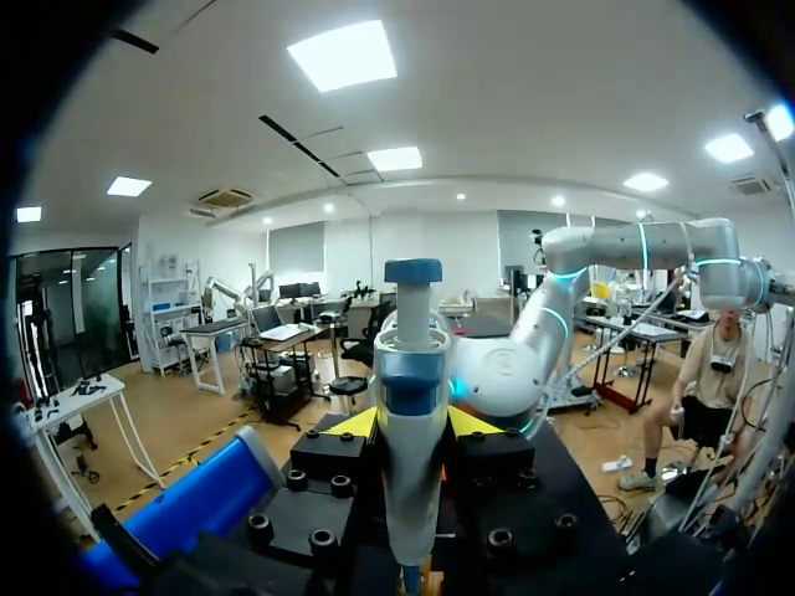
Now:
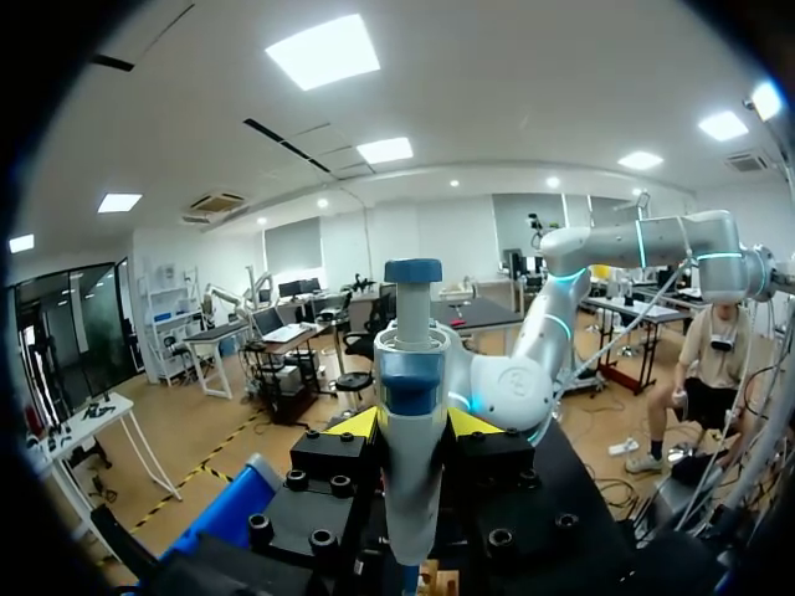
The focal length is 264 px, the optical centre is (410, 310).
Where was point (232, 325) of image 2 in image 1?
[230, 321]
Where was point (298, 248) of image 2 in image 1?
[301, 252]
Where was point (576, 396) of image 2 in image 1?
[572, 413]
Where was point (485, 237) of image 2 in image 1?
[487, 252]
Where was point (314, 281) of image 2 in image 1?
[315, 285]
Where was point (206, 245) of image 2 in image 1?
[211, 239]
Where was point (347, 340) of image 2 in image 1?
[344, 345]
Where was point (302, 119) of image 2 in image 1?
[316, 121]
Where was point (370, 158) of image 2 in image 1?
[380, 165]
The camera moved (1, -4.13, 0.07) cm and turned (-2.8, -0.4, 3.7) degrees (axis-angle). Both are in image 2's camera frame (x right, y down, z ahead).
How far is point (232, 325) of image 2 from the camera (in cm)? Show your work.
Same point in image 1: (230, 321)
Lens distortion: too large to triangulate
Estimated depth: about 284.2 cm
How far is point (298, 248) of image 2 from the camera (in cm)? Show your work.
Same point in image 1: (301, 252)
Lens distortion: too large to triangulate
Estimated depth: about 551.9 cm
